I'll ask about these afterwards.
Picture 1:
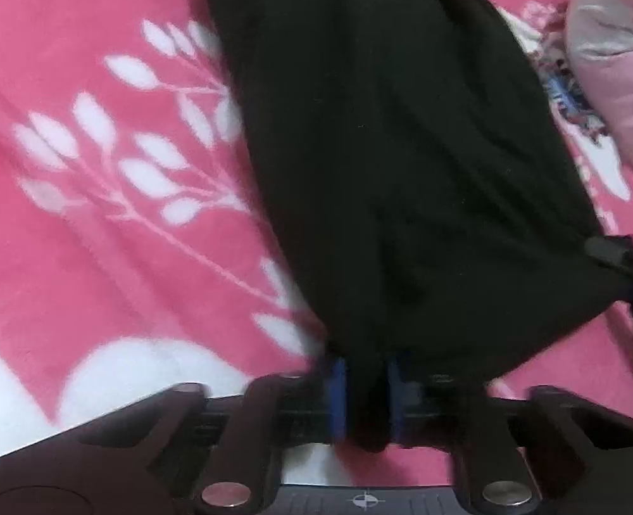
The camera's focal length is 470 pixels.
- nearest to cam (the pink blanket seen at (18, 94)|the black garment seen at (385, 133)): the pink blanket
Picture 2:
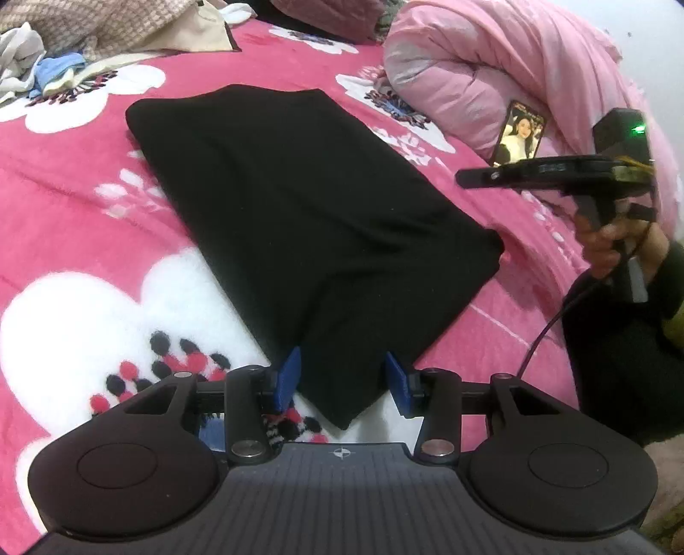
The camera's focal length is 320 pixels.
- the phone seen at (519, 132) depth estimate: 0.434 metres
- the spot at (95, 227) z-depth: 0.146 metres
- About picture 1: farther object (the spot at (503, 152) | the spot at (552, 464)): the spot at (503, 152)
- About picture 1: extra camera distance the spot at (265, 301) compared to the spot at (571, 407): 0.070 metres
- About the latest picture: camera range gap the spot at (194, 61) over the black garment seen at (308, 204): 0.116 metres
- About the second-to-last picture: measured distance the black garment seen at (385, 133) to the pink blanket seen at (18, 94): 0.144 metres
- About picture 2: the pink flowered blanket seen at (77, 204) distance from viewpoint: 0.146 metres
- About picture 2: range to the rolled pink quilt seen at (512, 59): 0.359 metres
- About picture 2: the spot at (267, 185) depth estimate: 0.205 metres
